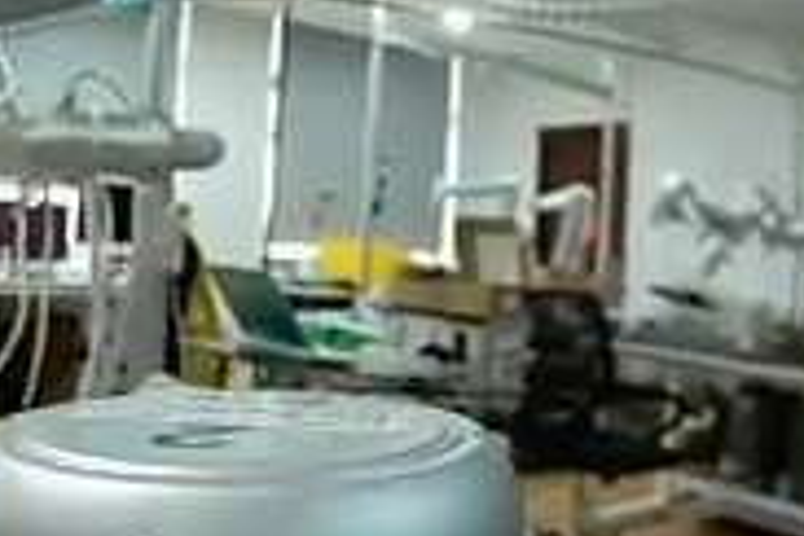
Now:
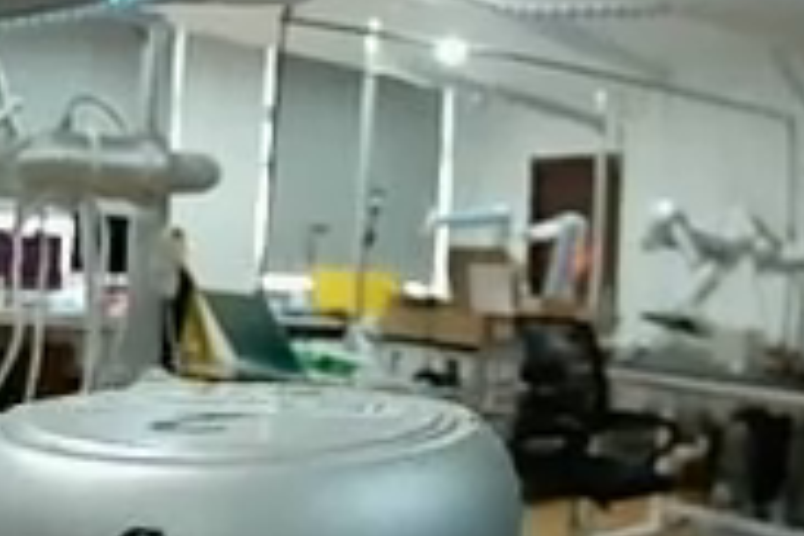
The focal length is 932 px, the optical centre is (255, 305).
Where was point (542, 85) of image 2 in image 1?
[549, 55]
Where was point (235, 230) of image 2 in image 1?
[240, 199]
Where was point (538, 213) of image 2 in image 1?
[545, 183]
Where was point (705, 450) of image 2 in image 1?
[711, 422]
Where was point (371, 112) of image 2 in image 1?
[377, 81]
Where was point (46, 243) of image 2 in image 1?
[50, 214]
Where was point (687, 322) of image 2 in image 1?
[694, 296]
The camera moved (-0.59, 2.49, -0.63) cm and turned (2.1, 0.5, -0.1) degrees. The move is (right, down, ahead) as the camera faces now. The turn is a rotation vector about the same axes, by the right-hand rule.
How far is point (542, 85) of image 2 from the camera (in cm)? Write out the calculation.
Same point in image 1: (549, 55)
Lens distortion: too large to triangulate
Depth ≈ 489.9 cm
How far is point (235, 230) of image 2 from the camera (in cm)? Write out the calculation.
Same point in image 1: (240, 199)
Lens distortion: small
Without the rotation = (240, 199) rotated by (-2.1, -0.5, 0.1) degrees = (232, 233)
Disparity in x = 232 - 235 = -3 px, too small to triangulate
Depth ≈ 501.4 cm
